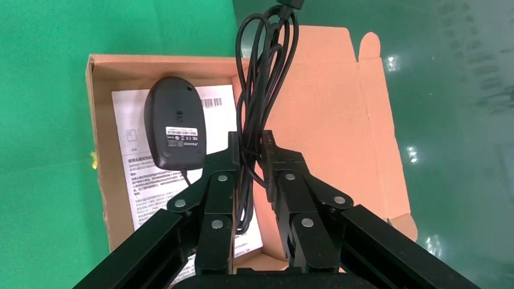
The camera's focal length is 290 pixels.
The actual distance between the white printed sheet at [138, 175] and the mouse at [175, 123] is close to 66 mm.
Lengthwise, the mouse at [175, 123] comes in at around 95 mm.
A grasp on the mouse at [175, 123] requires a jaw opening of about 59 mm.
